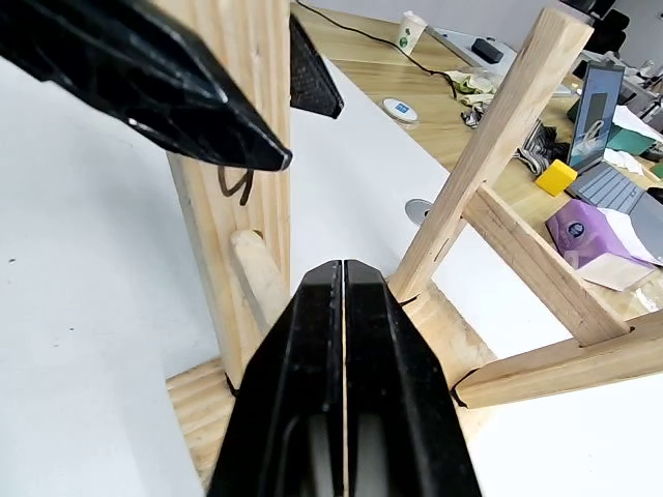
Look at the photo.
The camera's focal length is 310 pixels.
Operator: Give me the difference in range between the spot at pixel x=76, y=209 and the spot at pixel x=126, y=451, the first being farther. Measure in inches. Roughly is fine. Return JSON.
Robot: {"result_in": 3}
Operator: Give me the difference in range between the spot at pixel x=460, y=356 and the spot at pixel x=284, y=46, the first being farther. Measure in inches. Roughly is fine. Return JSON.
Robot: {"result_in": 8}
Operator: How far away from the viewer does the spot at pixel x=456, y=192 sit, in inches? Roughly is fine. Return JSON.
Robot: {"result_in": 8}
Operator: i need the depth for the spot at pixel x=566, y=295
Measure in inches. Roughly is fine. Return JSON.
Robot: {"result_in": 7}
